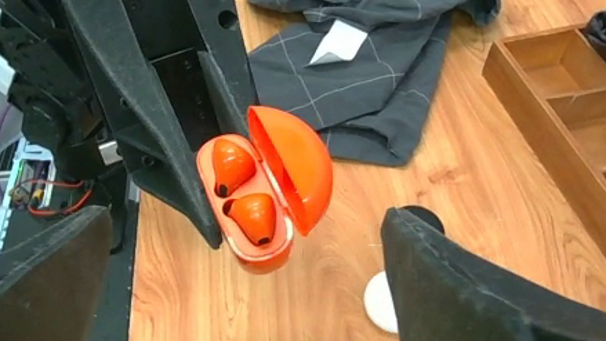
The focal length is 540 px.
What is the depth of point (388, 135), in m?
0.505
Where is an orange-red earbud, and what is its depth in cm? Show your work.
Position in the image: (233, 162)
Opposite edges: (234, 142), (234, 191)
Size in the image = 191 − 142 = 49 px
Actual size ≈ 1.6 cm
Distance = focal length × actual size / size in the image = 540 × 1.6 / 49 = 17.6 cm
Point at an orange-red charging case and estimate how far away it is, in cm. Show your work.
Position in the image: (294, 167)
Opposite edges: (219, 224), (320, 142)
Size in the image = √((320 − 219)² + (224 − 142)²) = 130 px
Actual size ≈ 4.1 cm
Distance = focal length × actual size / size in the image = 540 × 4.1 / 130 = 17.0 cm
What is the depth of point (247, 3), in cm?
66.7
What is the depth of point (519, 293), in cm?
8.7
